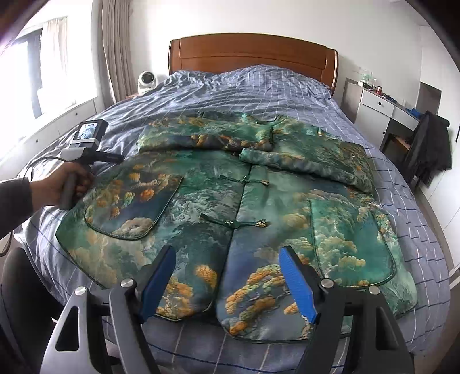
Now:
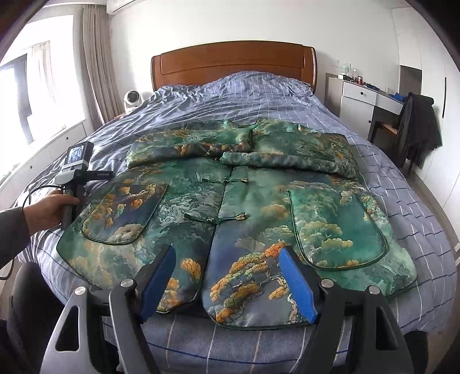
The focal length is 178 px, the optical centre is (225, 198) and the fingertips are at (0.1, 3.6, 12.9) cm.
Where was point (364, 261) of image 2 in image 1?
[373, 282]
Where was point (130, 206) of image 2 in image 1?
[139, 197]
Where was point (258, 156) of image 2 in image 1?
[279, 157]
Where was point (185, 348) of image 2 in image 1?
[194, 355]
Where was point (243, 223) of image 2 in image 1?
[263, 231]
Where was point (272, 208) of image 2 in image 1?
[293, 217]
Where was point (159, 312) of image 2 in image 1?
[170, 319]
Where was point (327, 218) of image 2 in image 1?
[345, 234]
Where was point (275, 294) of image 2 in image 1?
[290, 309]
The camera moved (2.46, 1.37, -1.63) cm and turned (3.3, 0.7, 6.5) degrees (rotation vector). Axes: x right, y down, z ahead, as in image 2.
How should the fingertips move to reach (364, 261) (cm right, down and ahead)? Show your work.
Match in image 1: (373, 282)
Lens distortion: too large to triangulate
Depth ≈ 15.2 cm
Right of the camera ≈ 16.4 cm
Down from the camera ≈ 7.4 cm
Offset = (right, down, depth) − fingertips = (16.4, 7.4, 15.2) − (0.1, 3.6, 12.9) = (16.3, 3.8, 2.3) cm
Would the fingertips close on that exact spot? no
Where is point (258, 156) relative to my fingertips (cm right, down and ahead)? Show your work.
Match in image 1: (279, 157)
Lens distortion: too large to triangulate
Depth ≈ 33.9 cm
Right of the camera ≈ 6.5 cm
Down from the camera ≈ -8.4 cm
Offset = (right, down, depth) − fingertips = (6.5, -8.4, 33.9) − (0.1, 3.6, 12.9) = (6.4, -12.0, 21.0) cm
Would the fingertips close on that exact spot? no
